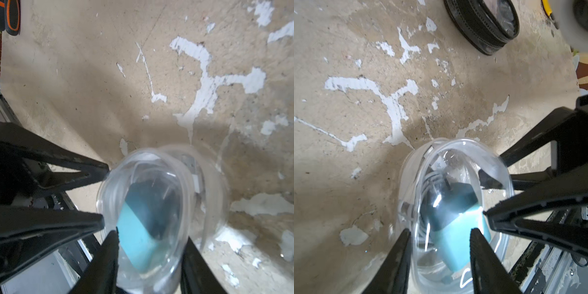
- By how much should the gripper move forward to bring its tips level with the teal plug block @ (458, 229)? Report lengths in centimetres.
- 1.3 cm in the pointing direction.
- If you want to line up with the teal plug block @ (458, 229), is it a left or a right move?
- From what I can see, right.
